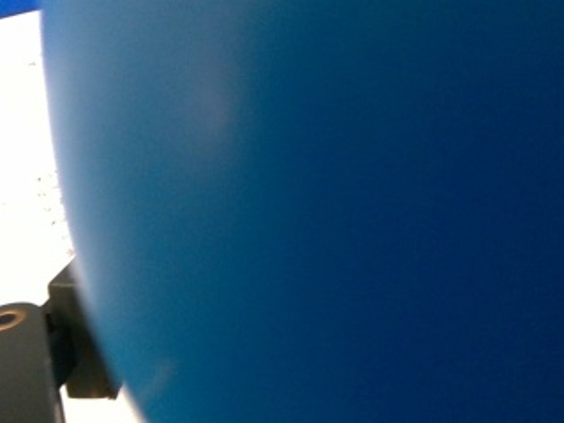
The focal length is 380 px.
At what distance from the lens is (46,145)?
218mm

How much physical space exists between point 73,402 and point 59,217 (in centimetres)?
9.3

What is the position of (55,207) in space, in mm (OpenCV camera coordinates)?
(-119, -2, 193)

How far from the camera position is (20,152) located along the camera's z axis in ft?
0.700

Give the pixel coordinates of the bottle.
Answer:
(365,212)

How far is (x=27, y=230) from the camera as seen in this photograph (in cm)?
18.3

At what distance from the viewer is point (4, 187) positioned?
197 mm

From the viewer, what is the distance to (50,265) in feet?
0.567

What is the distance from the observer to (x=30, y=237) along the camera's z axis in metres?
0.181

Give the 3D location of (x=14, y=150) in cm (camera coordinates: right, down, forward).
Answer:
(-15.8, -3.6, 21.4)

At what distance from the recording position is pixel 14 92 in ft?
0.807

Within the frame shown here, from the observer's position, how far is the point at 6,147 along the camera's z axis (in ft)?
0.704
